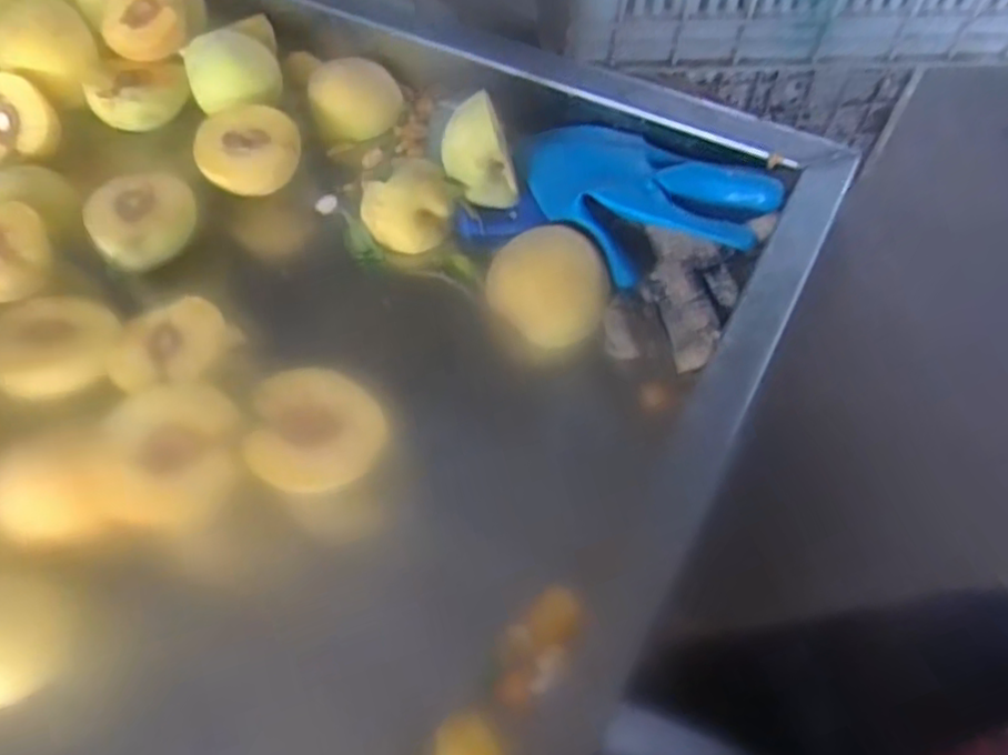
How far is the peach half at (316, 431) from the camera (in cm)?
39.7
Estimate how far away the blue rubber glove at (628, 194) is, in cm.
45.8
